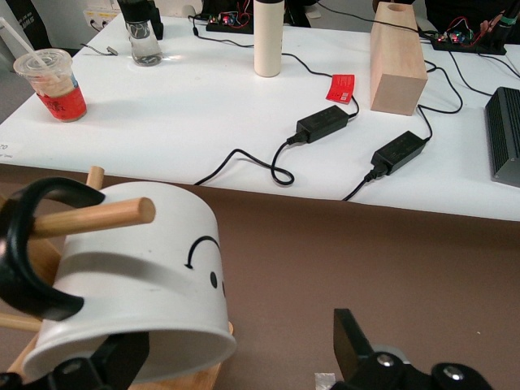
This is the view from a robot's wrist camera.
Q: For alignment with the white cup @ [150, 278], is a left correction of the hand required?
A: Yes
